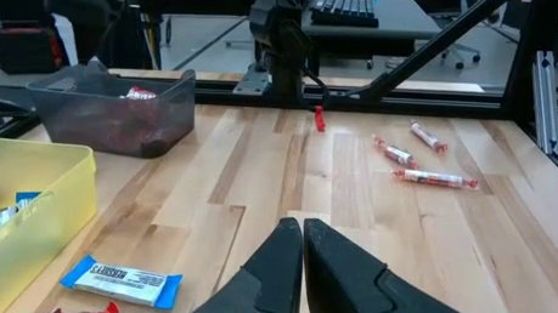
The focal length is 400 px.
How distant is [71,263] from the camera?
0.331m

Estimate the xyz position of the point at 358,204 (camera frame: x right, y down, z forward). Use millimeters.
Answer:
(82, 51, 415)

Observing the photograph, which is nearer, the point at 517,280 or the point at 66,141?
the point at 517,280

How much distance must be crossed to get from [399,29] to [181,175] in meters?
0.666

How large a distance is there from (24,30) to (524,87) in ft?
13.142

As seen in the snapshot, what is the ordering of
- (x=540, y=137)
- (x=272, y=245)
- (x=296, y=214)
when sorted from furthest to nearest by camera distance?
(x=540, y=137) → (x=296, y=214) → (x=272, y=245)

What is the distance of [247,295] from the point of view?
0.063 metres

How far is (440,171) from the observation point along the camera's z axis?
0.476 meters

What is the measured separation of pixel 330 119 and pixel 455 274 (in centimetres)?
33.0

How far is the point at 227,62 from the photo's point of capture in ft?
11.812

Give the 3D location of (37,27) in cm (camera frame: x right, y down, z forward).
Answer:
(-220.3, -117.8, 350.7)

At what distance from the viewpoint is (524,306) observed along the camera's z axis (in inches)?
11.80

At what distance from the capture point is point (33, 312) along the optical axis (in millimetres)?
284

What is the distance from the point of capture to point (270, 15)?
0.576 m

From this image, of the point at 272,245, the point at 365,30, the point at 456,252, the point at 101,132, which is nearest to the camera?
the point at 272,245

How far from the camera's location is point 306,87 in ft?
2.250

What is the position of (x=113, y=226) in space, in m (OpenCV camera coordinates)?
(-0.162, 0.068, 0.378)

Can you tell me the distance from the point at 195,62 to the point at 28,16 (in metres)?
1.576

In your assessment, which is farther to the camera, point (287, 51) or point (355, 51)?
point (355, 51)

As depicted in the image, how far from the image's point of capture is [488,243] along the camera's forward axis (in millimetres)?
363

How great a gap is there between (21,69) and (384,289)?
14.213 ft

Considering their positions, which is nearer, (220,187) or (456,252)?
(456,252)

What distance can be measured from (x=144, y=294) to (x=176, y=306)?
0.086 ft
